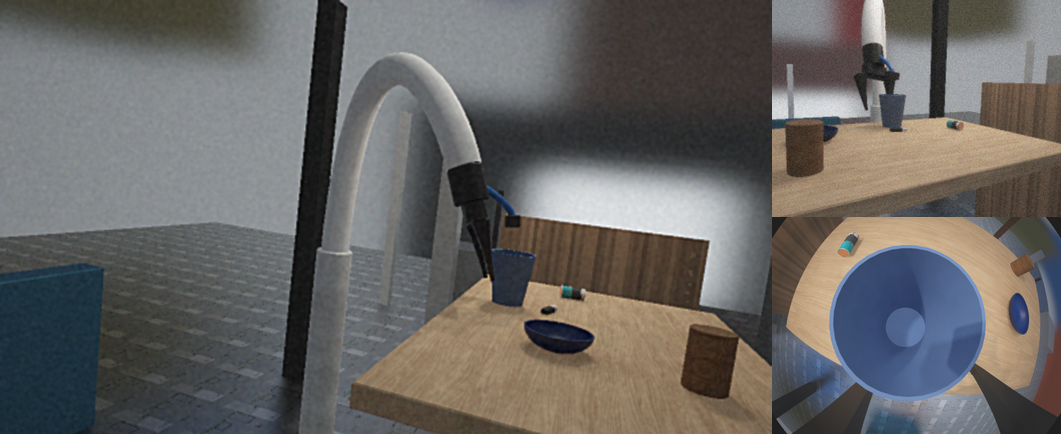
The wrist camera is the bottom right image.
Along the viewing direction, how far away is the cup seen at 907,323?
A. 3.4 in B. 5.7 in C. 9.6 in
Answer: B.
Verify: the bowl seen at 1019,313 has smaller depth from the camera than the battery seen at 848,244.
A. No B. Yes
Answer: A.
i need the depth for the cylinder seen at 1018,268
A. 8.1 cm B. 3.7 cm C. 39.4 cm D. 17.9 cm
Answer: D.
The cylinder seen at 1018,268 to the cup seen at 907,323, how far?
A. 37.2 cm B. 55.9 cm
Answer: A.
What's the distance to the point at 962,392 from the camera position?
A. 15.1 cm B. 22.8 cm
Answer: A.
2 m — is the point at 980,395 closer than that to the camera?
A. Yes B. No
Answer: A.
